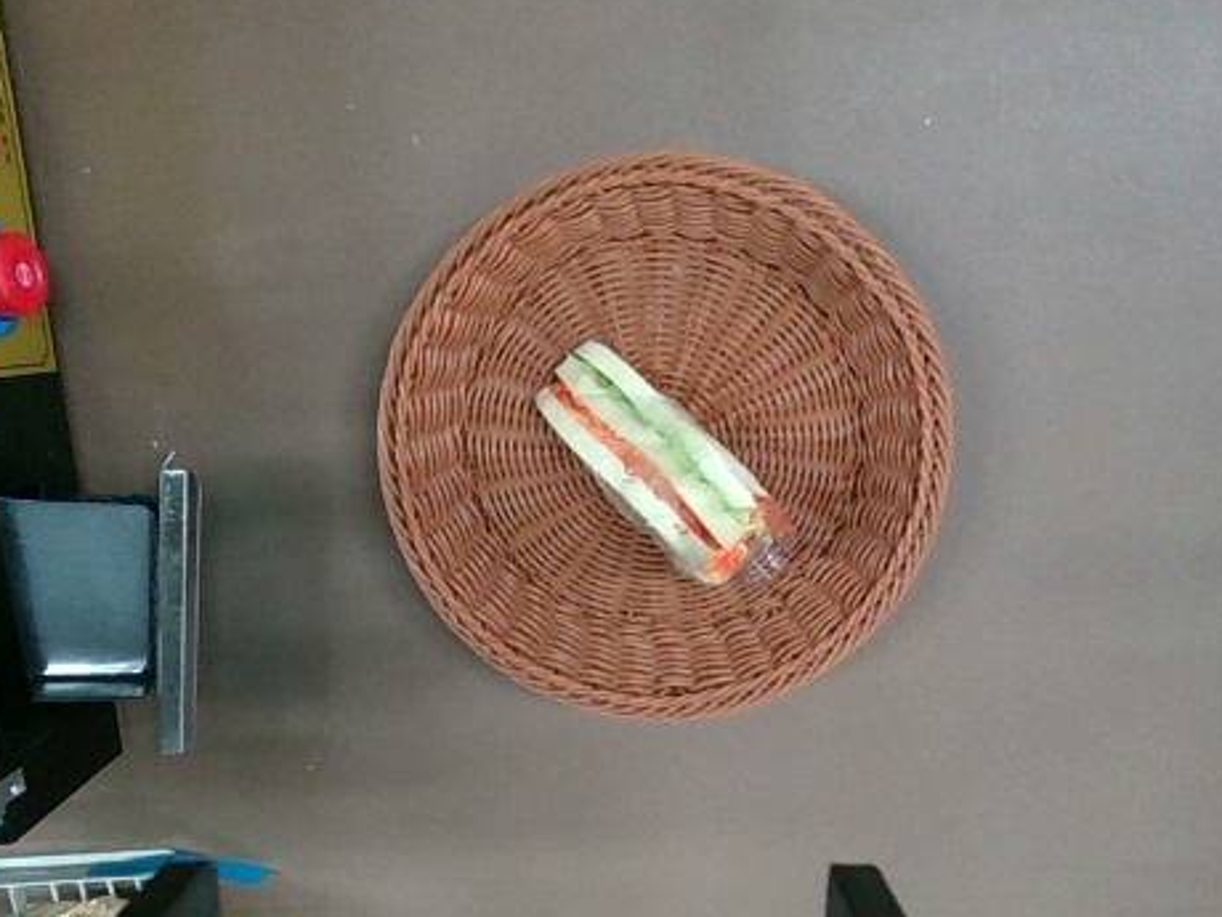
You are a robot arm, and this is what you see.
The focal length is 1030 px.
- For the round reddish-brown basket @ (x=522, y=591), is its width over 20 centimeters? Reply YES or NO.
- YES
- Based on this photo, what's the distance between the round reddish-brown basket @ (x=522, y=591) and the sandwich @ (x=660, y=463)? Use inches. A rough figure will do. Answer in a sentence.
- The vector from the round reddish-brown basket @ (x=522, y=591) to the sandwich @ (x=660, y=463) has a length of 5 inches.
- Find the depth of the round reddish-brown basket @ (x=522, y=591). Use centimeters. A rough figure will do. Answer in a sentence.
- Along the camera's viewing axis, the round reddish-brown basket @ (x=522, y=591) is 59 centimeters out.
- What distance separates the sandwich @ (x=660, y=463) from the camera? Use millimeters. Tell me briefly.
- The sandwich @ (x=660, y=463) is at a depth of 489 millimeters.
